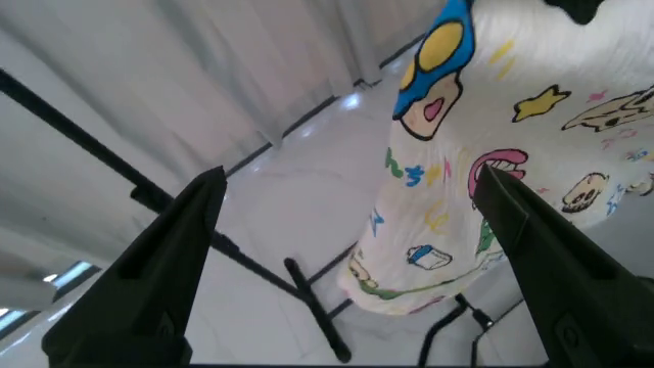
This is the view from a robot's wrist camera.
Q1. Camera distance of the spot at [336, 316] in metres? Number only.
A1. 1.04

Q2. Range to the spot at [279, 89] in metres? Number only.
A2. 1.48

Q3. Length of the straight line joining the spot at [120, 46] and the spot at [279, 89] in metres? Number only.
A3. 0.62

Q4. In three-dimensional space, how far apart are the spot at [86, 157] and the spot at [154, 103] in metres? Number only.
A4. 0.32

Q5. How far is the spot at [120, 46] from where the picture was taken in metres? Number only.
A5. 1.07

